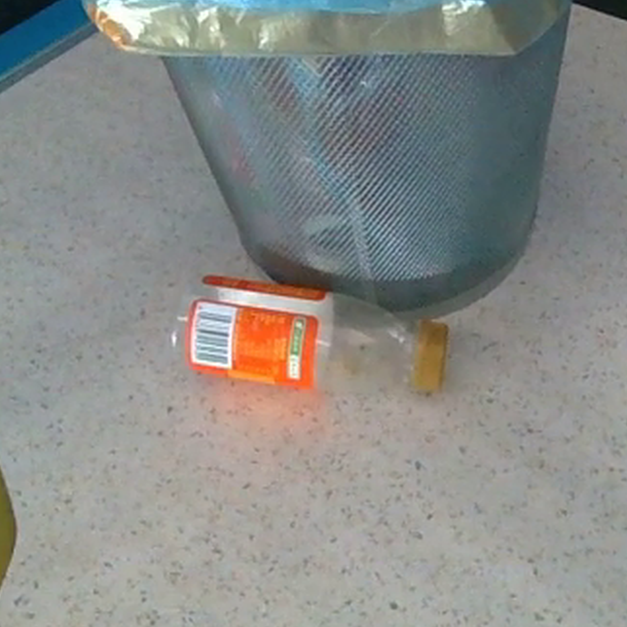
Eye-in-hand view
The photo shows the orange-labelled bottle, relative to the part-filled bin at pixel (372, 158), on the left.
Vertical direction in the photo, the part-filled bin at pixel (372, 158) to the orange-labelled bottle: down.
